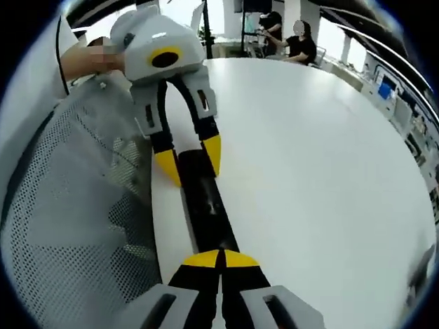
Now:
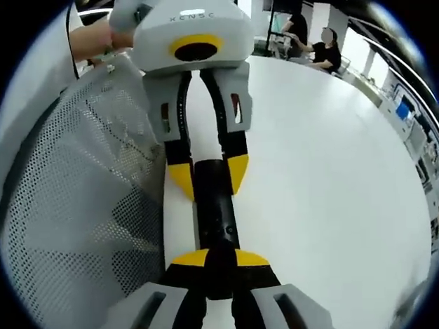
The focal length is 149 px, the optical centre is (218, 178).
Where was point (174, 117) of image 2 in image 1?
[156, 115]
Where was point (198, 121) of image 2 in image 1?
[181, 121]
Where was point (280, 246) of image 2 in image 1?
[269, 221]
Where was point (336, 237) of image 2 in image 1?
[326, 209]
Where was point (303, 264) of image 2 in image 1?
[296, 238]
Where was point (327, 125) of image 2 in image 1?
[304, 111]
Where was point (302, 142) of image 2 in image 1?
[280, 128]
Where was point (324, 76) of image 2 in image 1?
[301, 68]
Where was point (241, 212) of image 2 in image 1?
[226, 194]
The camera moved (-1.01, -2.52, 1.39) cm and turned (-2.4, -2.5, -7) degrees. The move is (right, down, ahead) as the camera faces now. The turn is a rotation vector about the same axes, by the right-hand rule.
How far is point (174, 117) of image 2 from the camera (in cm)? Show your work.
Match in image 1: (156, 115)
Lens distortion: too large to triangulate
Estimated depth ≈ 11.6 cm
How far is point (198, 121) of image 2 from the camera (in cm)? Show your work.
Match in image 1: (181, 121)
Lens distortion: too large to triangulate
Estimated depth ≈ 23.5 cm
